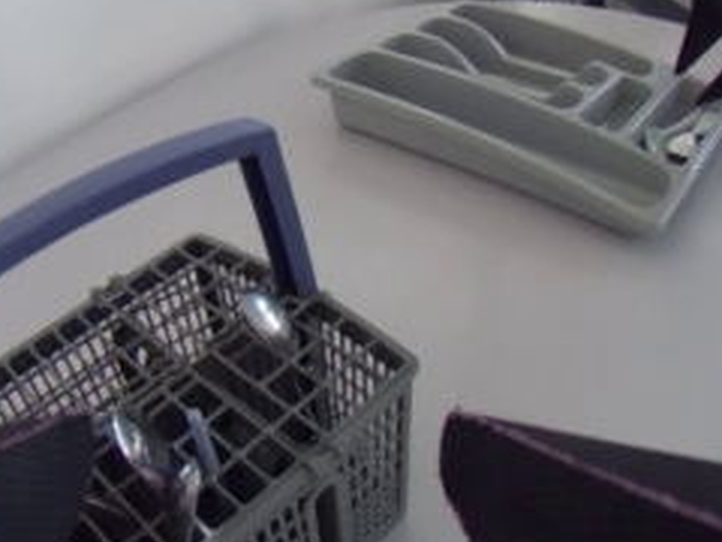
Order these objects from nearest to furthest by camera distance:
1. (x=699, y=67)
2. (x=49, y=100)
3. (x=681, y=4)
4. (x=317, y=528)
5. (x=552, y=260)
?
1. (x=317, y=528)
2. (x=552, y=260)
3. (x=49, y=100)
4. (x=699, y=67)
5. (x=681, y=4)

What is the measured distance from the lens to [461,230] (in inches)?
20.98

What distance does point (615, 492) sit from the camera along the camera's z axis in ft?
0.216

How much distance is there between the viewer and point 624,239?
0.511 meters

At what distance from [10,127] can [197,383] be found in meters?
0.549

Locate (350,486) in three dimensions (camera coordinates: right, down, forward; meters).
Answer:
(-0.003, 0.092, 0.283)

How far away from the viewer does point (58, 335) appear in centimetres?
29.1

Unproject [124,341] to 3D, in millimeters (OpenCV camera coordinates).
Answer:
(-109, 33, 302)

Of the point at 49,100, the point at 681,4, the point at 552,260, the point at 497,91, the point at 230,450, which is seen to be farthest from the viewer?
the point at 681,4

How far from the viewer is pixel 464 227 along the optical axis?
53.6cm

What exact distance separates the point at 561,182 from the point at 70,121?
1.792 ft

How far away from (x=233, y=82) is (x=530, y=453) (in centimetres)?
76.4

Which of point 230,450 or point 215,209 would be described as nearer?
point 230,450

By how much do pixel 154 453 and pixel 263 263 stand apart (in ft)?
0.388

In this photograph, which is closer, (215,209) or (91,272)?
(91,272)

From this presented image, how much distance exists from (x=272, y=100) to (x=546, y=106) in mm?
306

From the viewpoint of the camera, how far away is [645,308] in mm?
452

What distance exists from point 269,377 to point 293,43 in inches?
27.22

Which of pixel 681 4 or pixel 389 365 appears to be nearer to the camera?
pixel 389 365

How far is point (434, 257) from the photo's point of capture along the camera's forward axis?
0.508 m

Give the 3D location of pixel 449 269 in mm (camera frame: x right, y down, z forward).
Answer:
(65, -1, 498)

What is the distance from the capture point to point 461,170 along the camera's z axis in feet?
1.963

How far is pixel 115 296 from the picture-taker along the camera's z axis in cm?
31.6
